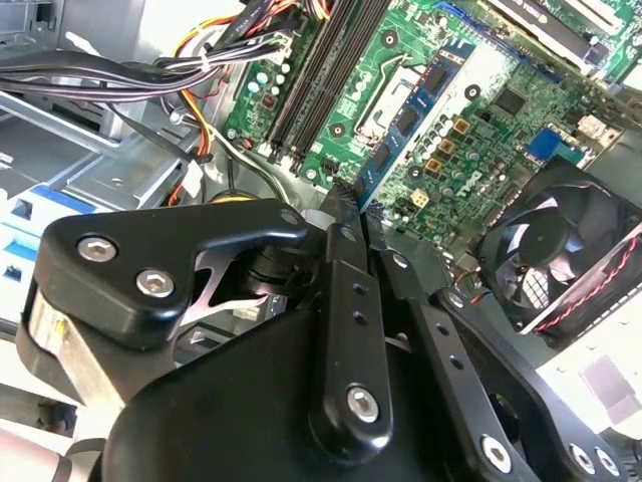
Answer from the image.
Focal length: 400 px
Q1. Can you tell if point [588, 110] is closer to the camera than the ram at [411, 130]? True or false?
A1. False

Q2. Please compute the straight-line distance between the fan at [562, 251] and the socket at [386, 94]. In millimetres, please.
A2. 162 mm

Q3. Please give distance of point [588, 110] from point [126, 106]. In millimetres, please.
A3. 328 mm

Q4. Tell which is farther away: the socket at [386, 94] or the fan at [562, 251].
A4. The socket

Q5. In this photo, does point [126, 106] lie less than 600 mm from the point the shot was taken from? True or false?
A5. True

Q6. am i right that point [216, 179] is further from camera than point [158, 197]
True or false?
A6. True

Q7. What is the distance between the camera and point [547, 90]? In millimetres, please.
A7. 296 mm

